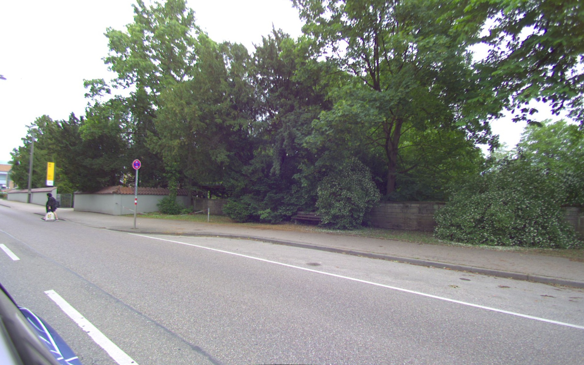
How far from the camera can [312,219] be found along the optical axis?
17455 millimetres

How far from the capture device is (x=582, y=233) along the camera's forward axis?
993 cm

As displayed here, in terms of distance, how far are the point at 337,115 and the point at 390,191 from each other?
7.22 meters

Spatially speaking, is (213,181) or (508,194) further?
(213,181)

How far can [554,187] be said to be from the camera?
963 centimetres

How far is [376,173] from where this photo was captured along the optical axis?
52.4 ft

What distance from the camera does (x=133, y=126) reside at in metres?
22.2

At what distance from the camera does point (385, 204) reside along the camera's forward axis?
1459 cm

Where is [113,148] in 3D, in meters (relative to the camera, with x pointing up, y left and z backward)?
(2.47, 13.25, -23.12)

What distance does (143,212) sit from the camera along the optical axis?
73.7 ft

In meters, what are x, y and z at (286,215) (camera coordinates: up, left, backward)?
(-1.86, 0.04, -16.90)

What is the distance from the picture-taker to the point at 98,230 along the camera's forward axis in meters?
12.9

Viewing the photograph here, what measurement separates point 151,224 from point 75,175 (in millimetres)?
13705

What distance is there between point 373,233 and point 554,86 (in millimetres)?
6999

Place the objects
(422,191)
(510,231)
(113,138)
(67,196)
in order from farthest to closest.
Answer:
(67,196), (113,138), (422,191), (510,231)

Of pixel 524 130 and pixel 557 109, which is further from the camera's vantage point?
pixel 524 130

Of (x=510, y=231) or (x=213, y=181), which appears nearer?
(x=510, y=231)

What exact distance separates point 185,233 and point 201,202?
522 inches

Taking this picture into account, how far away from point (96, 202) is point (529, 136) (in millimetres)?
58179

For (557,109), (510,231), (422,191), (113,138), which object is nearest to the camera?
(510,231)

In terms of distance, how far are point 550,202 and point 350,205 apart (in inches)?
256

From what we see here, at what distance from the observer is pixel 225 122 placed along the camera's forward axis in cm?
1653

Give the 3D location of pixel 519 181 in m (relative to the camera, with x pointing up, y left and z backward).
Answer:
(0.00, -7.02, -9.20)
